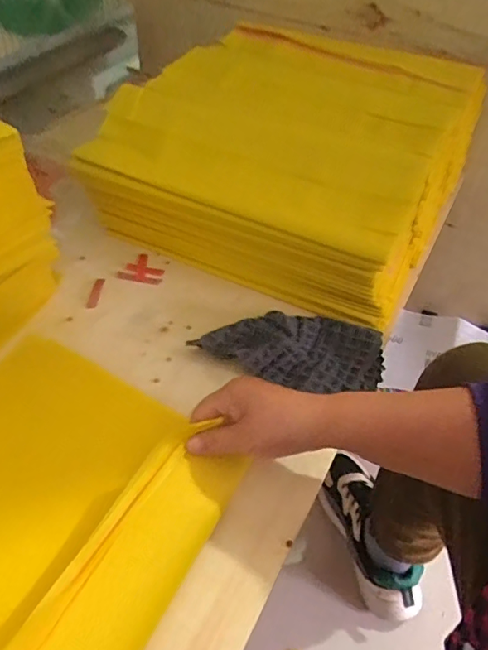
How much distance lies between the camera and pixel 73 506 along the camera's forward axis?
40.3 centimetres

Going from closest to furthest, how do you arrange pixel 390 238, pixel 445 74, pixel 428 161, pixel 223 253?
pixel 390 238
pixel 428 161
pixel 223 253
pixel 445 74

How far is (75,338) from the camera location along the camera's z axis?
1.749ft

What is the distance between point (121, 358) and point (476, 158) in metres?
0.664

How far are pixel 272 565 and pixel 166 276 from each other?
33.8 centimetres

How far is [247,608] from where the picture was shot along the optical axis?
14.82 inches

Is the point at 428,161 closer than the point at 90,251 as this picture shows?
Yes

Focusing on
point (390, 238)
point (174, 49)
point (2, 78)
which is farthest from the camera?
point (174, 49)

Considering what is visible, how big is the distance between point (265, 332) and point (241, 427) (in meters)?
0.142

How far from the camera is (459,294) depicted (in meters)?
0.928

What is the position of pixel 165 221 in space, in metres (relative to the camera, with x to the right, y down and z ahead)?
(-0.090, -0.118, 0.570)

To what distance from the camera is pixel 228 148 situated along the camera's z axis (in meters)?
0.522

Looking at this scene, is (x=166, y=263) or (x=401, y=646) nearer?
(x=166, y=263)

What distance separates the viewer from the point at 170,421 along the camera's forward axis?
1.496 feet

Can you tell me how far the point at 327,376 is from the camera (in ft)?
1.644

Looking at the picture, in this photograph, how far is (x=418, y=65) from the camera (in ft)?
2.189

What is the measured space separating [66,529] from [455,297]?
30.92 inches

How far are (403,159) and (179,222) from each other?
0.244 metres

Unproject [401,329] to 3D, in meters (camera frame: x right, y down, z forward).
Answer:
(0.301, 0.008, 0.960)

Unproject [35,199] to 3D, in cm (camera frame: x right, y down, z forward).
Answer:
(-20.5, -12.4, 48.9)

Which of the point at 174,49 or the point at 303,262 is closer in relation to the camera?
the point at 303,262

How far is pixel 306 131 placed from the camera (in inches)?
21.05

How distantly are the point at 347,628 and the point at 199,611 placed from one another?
0.463 metres
